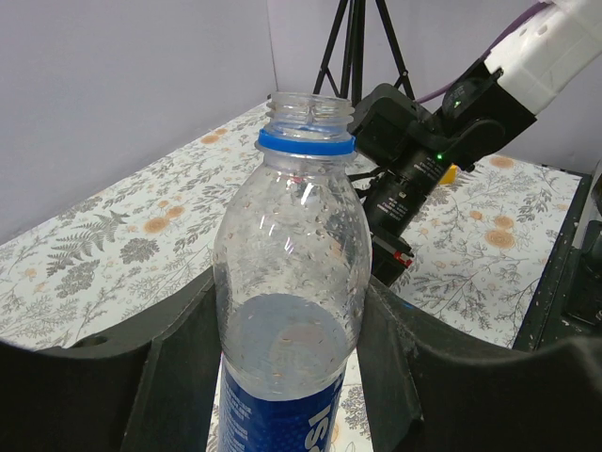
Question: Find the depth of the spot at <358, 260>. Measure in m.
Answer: 0.117 metres

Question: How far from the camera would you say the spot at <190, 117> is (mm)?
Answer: 823 millimetres

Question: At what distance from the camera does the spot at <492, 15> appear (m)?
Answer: 0.625 metres

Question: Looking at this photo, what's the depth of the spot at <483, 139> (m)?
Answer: 0.335 metres

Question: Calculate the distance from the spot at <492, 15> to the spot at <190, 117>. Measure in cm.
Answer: 61.6 centimetres

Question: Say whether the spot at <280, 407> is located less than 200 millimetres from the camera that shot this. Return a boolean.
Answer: true

